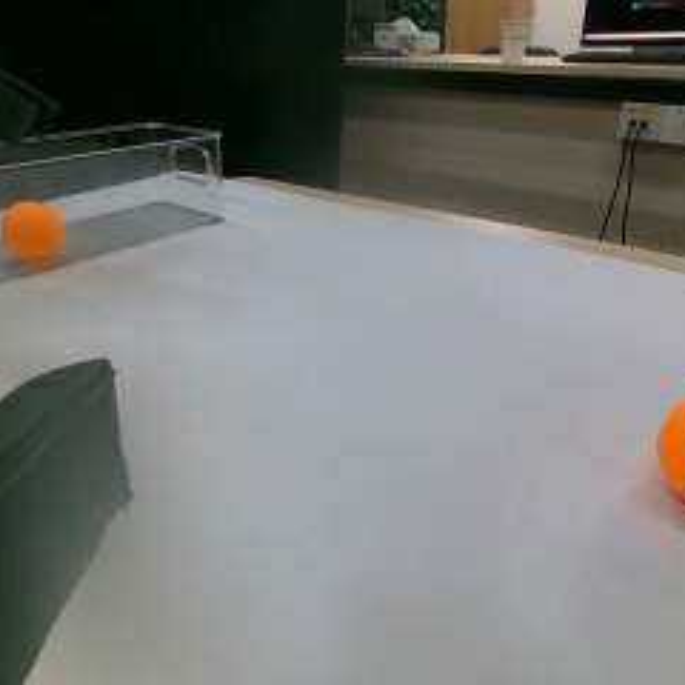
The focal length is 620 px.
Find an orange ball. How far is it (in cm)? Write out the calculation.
Position in the image: (32, 226)
Edge pixels: (32, 201), (32, 258)
Size in the image = 258 - 201 = 57 px
Physical size ≈ 3.8 cm
Depth = focal length * physical size / size in the image = 620 * 3.8 / 57 = 41.3 cm
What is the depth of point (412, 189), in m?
1.88
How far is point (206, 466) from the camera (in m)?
0.24
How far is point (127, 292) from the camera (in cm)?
39.1
